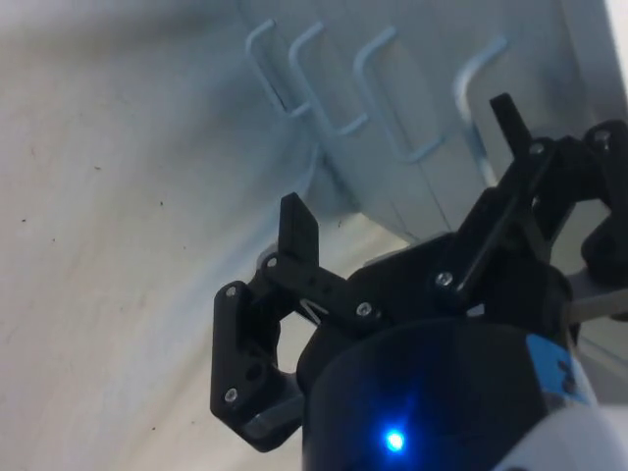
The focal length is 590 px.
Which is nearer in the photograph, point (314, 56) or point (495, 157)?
point (495, 157)

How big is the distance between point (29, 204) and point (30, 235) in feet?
0.080

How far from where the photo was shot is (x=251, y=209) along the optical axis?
520mm

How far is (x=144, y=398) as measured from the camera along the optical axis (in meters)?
0.537

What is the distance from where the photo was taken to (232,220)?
1.689 ft

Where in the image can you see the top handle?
[464, 104]

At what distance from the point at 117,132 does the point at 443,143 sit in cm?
25.5

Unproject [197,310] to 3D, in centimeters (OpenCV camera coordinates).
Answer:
(-10.5, 5.7, 53.0)

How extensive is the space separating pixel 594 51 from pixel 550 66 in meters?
0.024

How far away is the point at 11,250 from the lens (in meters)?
0.445

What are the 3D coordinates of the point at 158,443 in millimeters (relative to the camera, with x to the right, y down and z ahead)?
(-147, 183, 560)

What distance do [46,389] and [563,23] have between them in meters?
0.468

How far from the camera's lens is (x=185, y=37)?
0.448m

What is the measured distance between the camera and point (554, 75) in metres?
0.203

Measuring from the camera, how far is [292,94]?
1.527 ft

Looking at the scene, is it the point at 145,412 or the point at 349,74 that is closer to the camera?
the point at 349,74

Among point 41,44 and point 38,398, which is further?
point 38,398

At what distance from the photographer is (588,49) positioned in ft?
0.589
